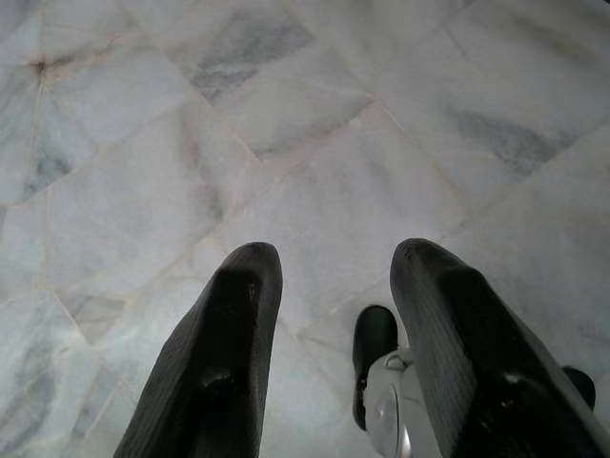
Prompt: Hey, which is nearer the camera, the spot at x=404, y=391 or the spot at x=482, y=288?
Options: the spot at x=482, y=288 | the spot at x=404, y=391
Response: the spot at x=482, y=288

Prompt: Compute the norm of the vector from the spot at x=561, y=52 to the spot at x=501, y=64.
Options: 15 cm | 27 cm
Response: 15 cm

Prompt: Which sits in front relative to the camera, the spot at x=304, y=434 or the spot at x=39, y=233?
Options: the spot at x=39, y=233 | the spot at x=304, y=434
Response: the spot at x=304, y=434

